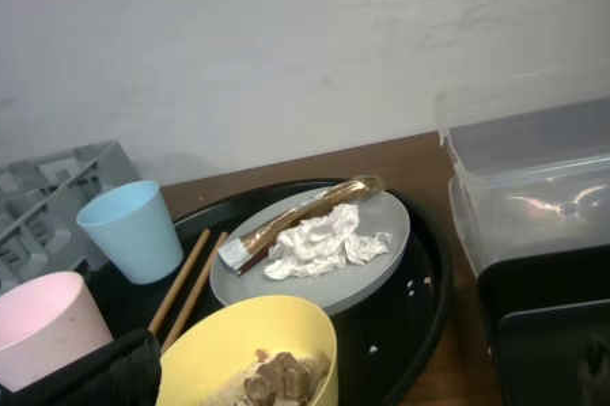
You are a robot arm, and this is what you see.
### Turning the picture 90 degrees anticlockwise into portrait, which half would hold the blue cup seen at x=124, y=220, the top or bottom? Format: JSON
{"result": "bottom"}

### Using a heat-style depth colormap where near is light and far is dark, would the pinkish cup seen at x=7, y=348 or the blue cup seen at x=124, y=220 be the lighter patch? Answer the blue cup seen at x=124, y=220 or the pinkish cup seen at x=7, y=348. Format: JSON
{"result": "the pinkish cup"}

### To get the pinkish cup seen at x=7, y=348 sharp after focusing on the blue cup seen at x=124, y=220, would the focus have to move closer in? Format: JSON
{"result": "yes"}

